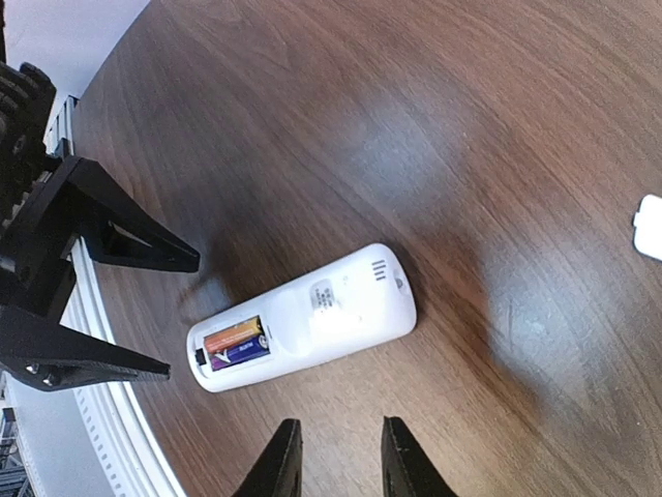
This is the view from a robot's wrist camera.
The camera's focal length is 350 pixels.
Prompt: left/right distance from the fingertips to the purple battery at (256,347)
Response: left by 44 mm

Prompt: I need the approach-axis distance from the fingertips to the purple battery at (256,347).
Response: 77 mm

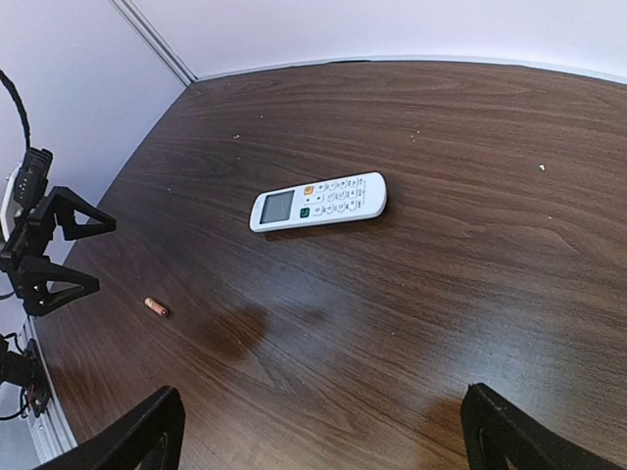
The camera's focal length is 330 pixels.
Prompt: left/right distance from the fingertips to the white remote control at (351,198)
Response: right by 27 mm

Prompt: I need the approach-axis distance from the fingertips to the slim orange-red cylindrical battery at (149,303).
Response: 242 mm

